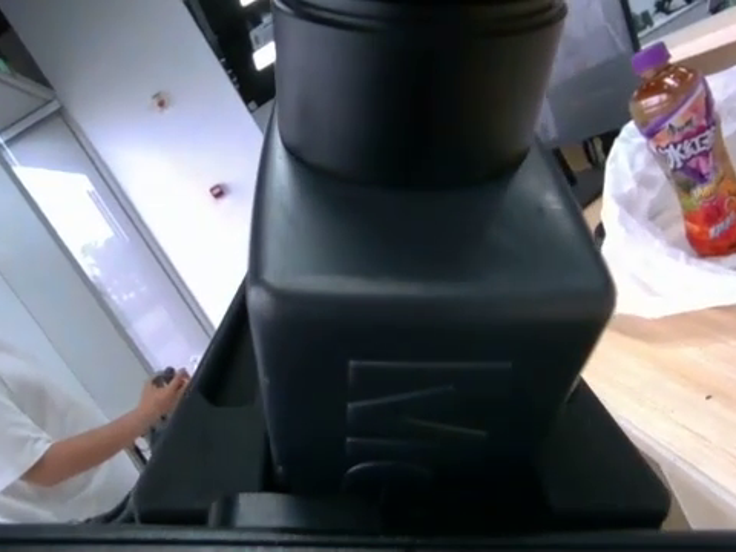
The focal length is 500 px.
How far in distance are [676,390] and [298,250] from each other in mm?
424

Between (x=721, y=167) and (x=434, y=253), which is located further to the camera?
(x=721, y=167)

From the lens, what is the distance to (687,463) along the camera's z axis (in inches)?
13.13

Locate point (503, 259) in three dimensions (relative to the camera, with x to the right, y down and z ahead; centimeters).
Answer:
(1.4, -0.2, 5.4)

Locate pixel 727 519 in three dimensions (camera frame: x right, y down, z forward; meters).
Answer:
(0.208, 0.142, 0.304)

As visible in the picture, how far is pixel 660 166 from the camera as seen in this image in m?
0.520

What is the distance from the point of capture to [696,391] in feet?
1.243

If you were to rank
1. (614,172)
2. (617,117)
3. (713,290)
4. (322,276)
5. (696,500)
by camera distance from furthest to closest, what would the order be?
1. (617,117)
2. (614,172)
3. (713,290)
4. (696,500)
5. (322,276)

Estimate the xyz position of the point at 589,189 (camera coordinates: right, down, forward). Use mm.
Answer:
(386, -152, 905)

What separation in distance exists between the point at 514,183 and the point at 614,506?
0.145ft

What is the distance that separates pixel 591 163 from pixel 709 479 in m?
0.748

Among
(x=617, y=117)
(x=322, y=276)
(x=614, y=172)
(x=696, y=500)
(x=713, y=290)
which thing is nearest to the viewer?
(x=322, y=276)

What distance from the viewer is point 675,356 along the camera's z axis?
0.425 m

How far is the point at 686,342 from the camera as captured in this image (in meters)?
0.431

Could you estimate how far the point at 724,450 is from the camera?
1.075 feet

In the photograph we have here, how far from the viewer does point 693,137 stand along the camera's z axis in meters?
0.479

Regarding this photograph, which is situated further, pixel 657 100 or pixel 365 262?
pixel 657 100

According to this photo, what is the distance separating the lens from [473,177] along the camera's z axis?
2.40 inches

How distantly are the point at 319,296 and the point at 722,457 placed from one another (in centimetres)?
37.0

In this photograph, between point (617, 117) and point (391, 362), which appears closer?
point (391, 362)

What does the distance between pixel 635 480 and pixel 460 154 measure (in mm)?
51

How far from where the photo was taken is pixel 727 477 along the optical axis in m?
0.311

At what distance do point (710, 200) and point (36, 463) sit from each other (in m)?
1.109
